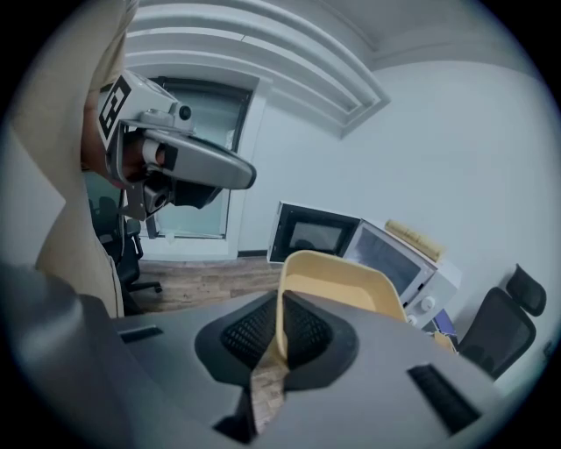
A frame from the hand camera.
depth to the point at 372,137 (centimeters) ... 95.5
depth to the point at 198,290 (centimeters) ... 94.9
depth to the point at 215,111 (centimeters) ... 95.4
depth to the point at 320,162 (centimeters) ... 131.4
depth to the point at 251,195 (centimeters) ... 120.4
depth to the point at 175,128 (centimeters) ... 9.8
